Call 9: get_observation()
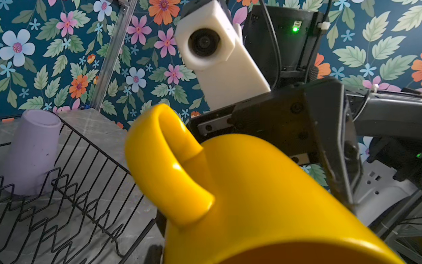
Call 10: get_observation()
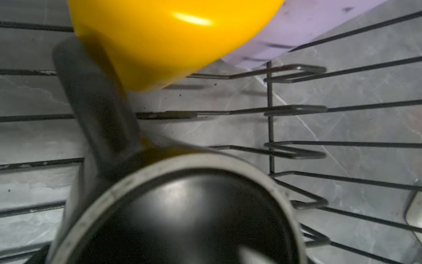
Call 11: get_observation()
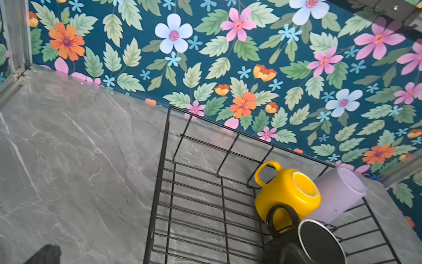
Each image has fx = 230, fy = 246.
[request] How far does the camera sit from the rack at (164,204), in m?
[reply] approximately 0.430 meters
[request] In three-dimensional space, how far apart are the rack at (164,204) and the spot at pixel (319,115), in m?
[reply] approximately 0.525 meters
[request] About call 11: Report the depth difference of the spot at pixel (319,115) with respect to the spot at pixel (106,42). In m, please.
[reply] approximately 0.209 meters
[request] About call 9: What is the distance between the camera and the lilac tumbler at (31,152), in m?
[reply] approximately 0.330 meters
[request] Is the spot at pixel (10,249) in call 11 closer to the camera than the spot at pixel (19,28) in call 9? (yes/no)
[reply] yes
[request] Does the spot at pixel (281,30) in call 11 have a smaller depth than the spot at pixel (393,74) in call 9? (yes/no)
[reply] yes
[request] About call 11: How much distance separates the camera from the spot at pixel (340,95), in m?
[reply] approximately 0.683 meters
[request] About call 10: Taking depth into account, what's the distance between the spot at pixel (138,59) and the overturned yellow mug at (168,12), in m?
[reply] approximately 0.026 meters
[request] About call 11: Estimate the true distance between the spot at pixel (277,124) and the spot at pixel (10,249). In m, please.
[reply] approximately 0.682 meters
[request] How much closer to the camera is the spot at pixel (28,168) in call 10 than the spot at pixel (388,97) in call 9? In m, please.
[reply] 0.180 meters
